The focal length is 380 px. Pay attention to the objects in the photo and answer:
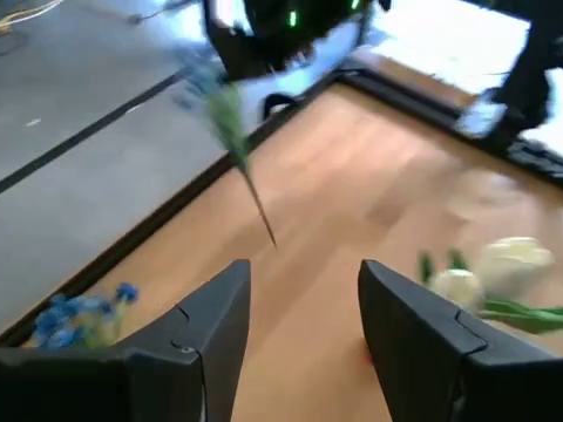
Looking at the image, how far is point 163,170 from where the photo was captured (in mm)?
1827

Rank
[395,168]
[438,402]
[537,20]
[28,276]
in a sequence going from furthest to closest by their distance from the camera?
1. [28,276]
2. [395,168]
3. [537,20]
4. [438,402]

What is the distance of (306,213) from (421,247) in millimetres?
192

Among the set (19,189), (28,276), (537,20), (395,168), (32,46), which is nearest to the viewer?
(537,20)

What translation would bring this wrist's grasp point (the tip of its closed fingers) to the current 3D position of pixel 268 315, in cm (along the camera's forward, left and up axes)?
(41.4, 2.6, -12.5)

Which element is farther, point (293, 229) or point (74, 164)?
point (74, 164)

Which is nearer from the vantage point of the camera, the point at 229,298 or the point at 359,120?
the point at 229,298

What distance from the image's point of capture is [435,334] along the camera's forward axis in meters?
0.066

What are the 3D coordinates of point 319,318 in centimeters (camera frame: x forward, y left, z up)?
(52.8, -5.3, -14.9)

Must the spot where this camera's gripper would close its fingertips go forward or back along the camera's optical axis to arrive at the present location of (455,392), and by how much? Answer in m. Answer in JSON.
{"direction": "back", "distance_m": 0.050}

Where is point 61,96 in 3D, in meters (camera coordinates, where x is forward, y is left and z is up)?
(2.115, 1.254, 0.652)

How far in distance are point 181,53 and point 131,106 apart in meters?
0.587

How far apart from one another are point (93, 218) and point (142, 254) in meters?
1.225

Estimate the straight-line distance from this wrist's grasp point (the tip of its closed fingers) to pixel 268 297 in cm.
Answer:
44.4

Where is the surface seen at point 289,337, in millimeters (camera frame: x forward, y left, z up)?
(510, -10, -170)

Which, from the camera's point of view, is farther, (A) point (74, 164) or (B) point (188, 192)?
(A) point (74, 164)

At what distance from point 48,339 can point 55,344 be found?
0.011 m

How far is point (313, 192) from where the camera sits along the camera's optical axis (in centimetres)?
66.5

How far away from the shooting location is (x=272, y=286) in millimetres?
552

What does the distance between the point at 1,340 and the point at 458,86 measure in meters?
0.972

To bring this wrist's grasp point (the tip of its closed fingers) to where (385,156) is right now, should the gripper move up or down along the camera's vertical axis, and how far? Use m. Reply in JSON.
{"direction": "up", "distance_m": 0.125}

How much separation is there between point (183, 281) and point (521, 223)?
57.4 centimetres

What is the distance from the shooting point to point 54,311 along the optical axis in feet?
1.514

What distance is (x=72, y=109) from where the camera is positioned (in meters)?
2.053

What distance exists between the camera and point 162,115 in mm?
2069

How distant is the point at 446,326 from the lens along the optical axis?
0.225ft

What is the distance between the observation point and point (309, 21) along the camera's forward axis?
39.0 cm
